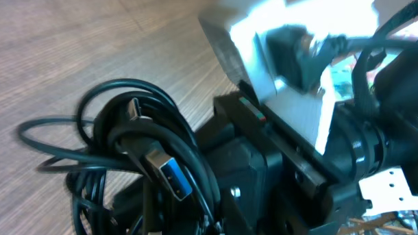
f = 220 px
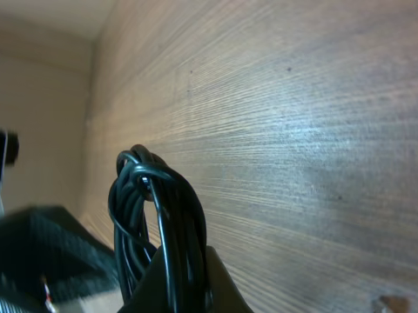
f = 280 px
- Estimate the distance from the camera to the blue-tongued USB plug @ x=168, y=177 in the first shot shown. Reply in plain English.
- 7.8 centimetres.
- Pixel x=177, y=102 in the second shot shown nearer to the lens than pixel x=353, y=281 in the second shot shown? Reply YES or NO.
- NO.
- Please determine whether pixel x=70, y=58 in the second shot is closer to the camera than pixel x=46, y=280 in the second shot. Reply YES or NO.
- NO.
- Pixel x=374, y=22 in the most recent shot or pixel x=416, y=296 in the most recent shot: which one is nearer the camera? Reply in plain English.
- It's pixel x=416, y=296 in the most recent shot.
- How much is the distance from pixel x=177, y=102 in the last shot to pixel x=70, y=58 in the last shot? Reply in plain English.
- 66.9 centimetres
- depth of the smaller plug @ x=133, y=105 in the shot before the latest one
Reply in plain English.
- Looks like 9.7 centimetres.
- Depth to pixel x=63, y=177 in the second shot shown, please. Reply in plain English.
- Roughly 84.1 centimetres.
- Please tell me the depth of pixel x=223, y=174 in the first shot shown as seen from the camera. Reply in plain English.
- Around 10.3 centimetres.
